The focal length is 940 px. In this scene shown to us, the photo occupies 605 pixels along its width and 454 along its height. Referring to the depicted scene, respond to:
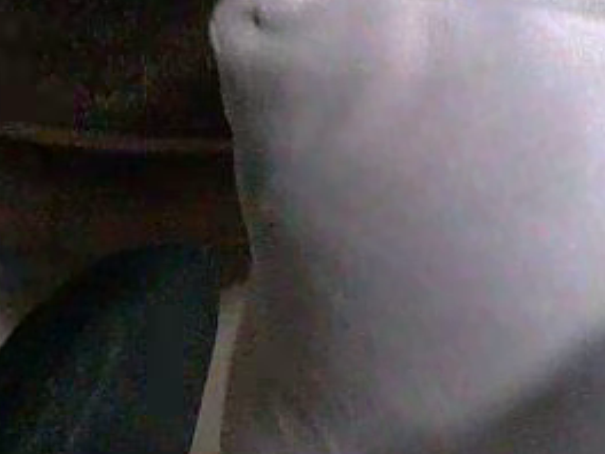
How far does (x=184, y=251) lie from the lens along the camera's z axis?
102mm

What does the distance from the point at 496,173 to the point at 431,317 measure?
2.0 cm

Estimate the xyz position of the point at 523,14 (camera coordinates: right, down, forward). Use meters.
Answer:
(0.027, -0.026, 0.110)

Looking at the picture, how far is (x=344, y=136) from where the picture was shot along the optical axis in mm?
111

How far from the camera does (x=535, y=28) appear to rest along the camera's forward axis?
0.110m

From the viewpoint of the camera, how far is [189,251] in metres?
0.103

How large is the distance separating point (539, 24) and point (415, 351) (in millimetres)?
44

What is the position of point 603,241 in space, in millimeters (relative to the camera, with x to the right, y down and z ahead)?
(38, 2, 113)

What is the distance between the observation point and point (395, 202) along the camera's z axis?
11.2 centimetres

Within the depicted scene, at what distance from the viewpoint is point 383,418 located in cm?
12.6

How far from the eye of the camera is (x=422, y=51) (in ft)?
0.357

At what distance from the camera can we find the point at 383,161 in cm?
11.1

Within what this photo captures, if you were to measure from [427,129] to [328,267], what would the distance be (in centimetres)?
2.2

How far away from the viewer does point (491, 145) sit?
0.361ft

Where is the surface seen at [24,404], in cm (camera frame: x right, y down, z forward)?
(-2.0, 1.3, 7.4)

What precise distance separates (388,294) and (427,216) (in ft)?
0.038
